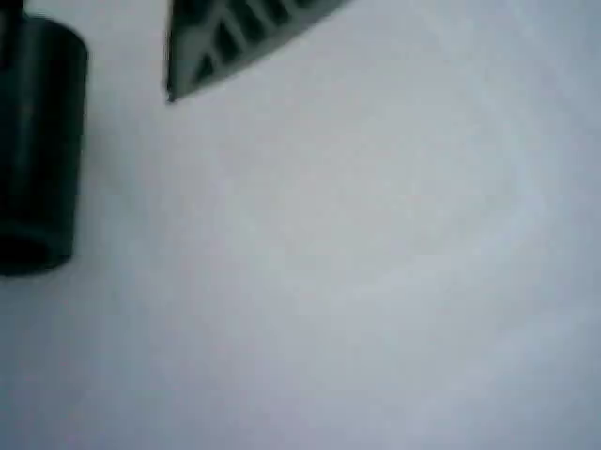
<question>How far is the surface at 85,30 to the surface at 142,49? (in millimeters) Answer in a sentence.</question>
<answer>Taking depth into account, the surface at 85,30 and the surface at 142,49 are 20 millimeters apart.</answer>
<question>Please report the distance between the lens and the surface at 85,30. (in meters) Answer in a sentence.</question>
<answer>The camera is separated from the surface at 85,30 by 0.153 meters.</answer>
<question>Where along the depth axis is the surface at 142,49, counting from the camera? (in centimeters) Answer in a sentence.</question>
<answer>The surface at 142,49 has a depth from the camera of 15.5 centimeters.</answer>
